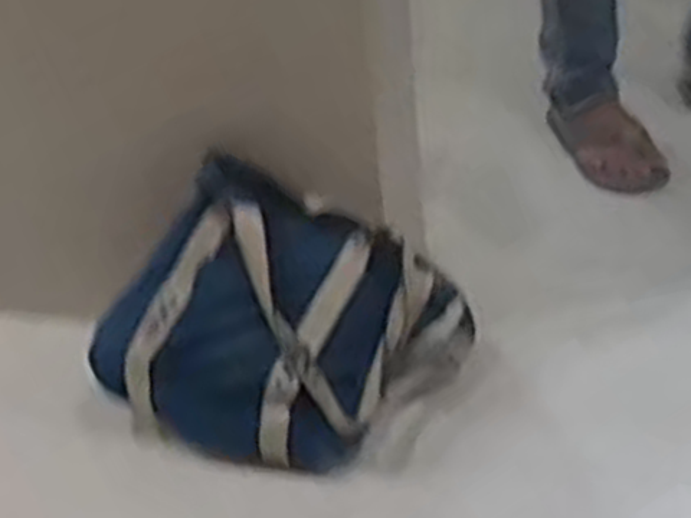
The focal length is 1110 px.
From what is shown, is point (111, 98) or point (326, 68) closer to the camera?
point (326, 68)

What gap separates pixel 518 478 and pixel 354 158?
406 mm

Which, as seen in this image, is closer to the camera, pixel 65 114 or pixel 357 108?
pixel 357 108

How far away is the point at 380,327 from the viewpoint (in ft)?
4.096

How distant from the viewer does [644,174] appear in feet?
5.413

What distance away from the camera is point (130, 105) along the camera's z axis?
1304 mm

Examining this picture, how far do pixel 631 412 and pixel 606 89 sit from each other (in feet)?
1.908

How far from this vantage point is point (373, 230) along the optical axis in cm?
127.2

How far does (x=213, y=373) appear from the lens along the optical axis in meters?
1.258

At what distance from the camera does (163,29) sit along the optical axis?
1.199 metres

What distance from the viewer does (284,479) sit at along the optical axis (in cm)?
126.8

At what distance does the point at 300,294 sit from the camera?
122.8 centimetres

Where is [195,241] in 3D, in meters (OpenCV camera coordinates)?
(-0.169, -0.020, 1.246)

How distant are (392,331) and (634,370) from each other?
0.981ft

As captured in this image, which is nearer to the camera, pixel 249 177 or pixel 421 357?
pixel 249 177

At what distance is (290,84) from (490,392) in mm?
431

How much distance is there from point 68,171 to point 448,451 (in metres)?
0.587

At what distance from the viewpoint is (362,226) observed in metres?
1.256

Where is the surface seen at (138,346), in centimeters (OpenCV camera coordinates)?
(-23.5, 9.9, 126.3)

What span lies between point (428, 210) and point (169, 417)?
0.440m

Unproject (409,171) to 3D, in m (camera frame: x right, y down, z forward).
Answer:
(0.084, -0.114, 1.445)
